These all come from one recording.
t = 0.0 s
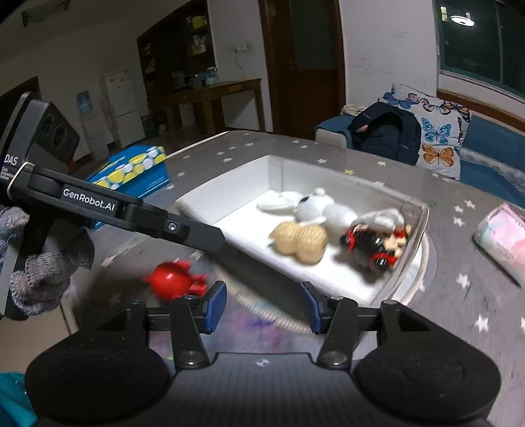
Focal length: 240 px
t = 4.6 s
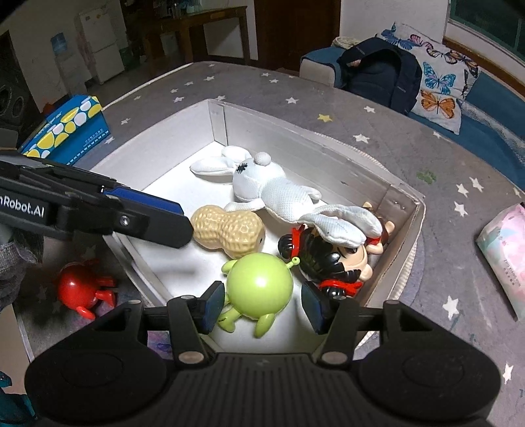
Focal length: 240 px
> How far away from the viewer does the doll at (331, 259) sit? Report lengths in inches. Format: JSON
{"result_in": 6.3}
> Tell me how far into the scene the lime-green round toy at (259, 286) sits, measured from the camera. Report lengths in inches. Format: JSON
{"result_in": 5.5}
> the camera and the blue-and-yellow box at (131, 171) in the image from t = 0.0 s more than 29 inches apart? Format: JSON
{"result": false}
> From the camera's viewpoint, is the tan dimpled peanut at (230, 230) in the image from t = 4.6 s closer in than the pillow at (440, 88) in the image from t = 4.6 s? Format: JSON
{"result": true}
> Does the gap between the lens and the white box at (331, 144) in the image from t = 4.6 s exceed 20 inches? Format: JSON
{"result": false}
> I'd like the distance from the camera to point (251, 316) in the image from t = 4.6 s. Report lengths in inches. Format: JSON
{"result_in": 5.7}
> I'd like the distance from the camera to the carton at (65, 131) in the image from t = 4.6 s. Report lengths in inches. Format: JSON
{"result_in": 11.8}
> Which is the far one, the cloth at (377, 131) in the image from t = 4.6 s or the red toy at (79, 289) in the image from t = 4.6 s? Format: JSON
{"result": "cloth"}
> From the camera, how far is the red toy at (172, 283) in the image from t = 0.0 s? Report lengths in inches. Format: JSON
{"result_in": 9.5}
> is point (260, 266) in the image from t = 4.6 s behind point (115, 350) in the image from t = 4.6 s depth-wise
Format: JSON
{"result": true}
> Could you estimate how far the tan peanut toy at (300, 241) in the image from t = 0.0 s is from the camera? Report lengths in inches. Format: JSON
{"result_in": 10.8}
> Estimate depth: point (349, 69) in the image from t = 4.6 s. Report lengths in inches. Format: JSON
{"result_in": 37.0}
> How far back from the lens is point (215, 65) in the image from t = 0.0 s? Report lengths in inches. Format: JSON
{"result_in": 99.3}
